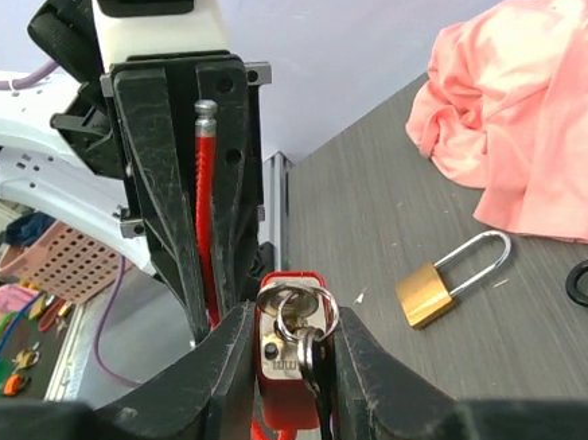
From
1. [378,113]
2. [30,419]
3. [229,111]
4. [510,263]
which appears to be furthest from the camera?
[378,113]

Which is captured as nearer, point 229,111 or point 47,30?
point 229,111

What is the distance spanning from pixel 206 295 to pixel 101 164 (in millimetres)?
203

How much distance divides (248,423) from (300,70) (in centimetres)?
73.2

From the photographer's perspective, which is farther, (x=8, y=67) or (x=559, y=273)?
(x=8, y=67)

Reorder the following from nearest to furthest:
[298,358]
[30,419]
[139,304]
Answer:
[30,419] → [298,358] → [139,304]

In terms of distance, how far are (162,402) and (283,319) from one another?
5.5 cm

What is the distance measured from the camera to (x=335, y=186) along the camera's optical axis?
0.723 meters

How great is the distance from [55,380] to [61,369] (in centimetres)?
2.2

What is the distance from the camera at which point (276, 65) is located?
796mm

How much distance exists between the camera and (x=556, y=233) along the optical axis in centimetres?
42.8

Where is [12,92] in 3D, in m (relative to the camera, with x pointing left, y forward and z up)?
(0.222, 0.424, 0.101)

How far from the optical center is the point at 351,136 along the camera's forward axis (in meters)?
0.770

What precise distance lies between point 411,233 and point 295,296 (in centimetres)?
44.9

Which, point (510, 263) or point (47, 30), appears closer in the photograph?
point (47, 30)

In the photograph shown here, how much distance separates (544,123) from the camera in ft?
1.496

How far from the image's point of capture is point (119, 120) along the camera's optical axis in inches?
9.52

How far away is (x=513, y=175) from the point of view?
476 millimetres

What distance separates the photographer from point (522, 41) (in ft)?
1.615

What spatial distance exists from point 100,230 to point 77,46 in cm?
29.3

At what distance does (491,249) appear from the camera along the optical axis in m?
0.478

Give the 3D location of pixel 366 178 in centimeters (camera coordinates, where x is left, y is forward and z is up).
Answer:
(-9.3, 68.2, 5.3)

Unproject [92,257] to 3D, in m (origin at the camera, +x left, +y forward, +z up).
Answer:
(0.384, 1.007, -0.072)
